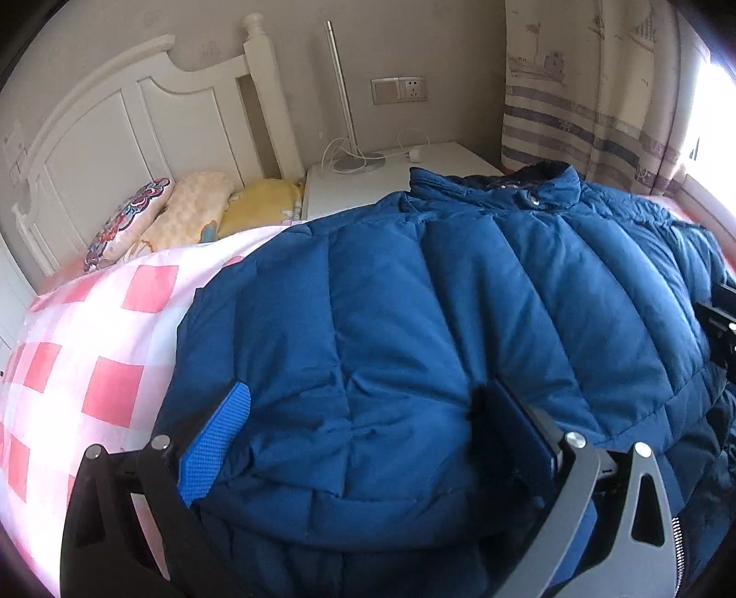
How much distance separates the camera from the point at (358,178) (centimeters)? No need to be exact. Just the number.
68

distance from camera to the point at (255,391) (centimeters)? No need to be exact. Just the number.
10

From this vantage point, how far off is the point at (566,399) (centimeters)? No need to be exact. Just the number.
9

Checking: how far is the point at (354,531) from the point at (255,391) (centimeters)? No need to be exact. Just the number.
7

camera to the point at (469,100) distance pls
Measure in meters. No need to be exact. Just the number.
0.71

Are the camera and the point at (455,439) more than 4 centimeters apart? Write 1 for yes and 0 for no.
1

